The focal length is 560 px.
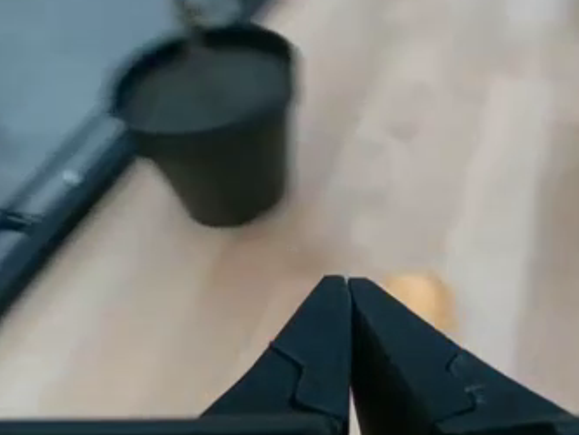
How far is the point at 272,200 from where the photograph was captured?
1.267 feet

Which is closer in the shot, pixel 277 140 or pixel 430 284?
pixel 430 284

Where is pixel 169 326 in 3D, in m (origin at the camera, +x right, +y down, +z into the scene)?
(-0.072, 0.065, 0.341)

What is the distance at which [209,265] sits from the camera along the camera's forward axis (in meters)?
0.370

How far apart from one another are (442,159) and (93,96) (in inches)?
76.57

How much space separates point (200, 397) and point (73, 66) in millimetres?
2266

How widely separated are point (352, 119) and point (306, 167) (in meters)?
0.066

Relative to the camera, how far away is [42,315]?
1.184 feet

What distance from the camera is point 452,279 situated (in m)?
0.335

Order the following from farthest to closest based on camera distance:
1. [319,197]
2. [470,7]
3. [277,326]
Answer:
[470,7], [319,197], [277,326]

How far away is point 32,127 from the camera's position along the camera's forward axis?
2031 millimetres

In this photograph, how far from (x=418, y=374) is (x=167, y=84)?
0.334m

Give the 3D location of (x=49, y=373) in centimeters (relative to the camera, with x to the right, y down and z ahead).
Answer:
(-14.0, 9.1, 33.0)

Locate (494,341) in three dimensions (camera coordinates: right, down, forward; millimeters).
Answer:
(111, 67, 303)

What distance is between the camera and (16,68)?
2352mm

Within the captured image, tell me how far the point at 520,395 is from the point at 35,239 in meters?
0.381

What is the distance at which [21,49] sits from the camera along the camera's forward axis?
247.2 centimetres

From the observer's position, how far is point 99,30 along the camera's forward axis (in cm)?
248.6

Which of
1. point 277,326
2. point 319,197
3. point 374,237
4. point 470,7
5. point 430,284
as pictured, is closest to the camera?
point 430,284

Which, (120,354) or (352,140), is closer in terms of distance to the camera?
(120,354)

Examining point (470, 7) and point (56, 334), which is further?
point (470, 7)

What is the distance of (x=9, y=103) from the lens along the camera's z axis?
2.170 metres

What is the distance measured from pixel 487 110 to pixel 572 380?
0.228 metres
